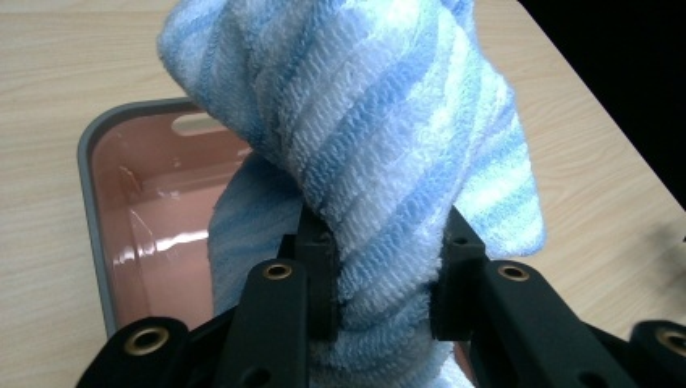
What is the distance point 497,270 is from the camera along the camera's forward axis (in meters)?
0.07

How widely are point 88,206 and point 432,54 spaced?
0.624 ft

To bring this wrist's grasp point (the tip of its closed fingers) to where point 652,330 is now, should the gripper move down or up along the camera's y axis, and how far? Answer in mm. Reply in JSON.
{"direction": "down", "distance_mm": 17}

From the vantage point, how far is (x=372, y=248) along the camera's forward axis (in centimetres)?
7.7

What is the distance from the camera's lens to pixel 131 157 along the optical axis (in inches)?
9.90

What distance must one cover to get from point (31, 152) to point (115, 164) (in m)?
0.10

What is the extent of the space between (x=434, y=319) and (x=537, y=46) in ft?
2.24

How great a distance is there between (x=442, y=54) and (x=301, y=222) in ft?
0.17

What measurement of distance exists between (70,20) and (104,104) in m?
0.10

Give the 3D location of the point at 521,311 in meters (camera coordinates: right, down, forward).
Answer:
(0.031, 0.021, 0.061)

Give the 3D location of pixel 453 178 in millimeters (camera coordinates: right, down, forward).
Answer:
(26, -3, 81)

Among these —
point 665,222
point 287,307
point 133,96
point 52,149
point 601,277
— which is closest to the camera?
point 287,307

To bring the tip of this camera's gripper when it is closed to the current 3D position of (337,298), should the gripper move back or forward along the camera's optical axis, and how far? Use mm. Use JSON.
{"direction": "back", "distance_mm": 32}

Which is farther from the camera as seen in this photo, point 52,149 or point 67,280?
point 52,149

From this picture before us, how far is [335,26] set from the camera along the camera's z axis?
2.84 inches

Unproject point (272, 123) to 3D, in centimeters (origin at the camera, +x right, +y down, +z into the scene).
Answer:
(-1.7, -1.7, 8.7)

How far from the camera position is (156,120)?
241 mm

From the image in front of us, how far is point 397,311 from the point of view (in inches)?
3.14

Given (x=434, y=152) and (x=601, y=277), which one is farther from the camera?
(x=601, y=277)

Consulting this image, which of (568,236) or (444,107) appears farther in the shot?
(568,236)

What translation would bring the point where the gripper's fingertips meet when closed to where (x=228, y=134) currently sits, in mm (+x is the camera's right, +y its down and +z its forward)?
(-103, -55, 175)

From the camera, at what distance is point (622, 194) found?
1.636 ft

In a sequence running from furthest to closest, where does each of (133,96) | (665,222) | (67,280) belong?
(665,222)
(133,96)
(67,280)

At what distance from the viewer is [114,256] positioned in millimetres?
204

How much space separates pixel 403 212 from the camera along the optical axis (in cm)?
7.6

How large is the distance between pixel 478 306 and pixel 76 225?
11.70 inches

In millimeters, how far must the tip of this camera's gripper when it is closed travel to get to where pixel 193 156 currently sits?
224
